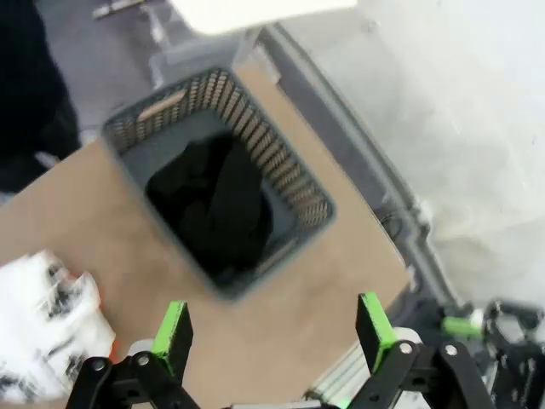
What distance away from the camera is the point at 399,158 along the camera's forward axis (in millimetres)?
1693

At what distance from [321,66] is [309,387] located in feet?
5.728

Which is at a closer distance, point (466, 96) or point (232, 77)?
point (232, 77)

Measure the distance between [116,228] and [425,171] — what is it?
161.1 centimetres

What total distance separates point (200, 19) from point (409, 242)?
1708 mm

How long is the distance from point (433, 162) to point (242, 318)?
56.60 inches

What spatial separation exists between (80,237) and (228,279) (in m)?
0.251

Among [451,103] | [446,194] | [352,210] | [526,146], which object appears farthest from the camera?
[446,194]

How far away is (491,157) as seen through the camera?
3.903 feet

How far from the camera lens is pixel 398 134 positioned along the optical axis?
5.244ft

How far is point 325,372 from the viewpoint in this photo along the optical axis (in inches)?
20.63

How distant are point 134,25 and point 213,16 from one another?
1.222 metres

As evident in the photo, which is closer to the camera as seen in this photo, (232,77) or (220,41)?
(232,77)

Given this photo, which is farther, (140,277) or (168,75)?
(168,75)

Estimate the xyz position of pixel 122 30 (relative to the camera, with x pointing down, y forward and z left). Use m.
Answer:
(-0.996, 1.413, 0.850)

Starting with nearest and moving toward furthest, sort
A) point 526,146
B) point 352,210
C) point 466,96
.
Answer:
point 352,210 < point 526,146 < point 466,96

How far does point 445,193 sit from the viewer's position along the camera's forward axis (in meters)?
1.538

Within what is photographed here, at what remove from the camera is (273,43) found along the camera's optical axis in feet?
5.812

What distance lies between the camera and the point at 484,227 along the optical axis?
1.410 meters

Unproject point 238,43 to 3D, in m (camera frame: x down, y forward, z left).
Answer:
(-0.899, 1.553, 0.186)

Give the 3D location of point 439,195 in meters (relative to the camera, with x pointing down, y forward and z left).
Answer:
(-0.055, 1.582, -0.962)

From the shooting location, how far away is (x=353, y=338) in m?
0.557

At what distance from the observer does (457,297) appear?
181.0 centimetres
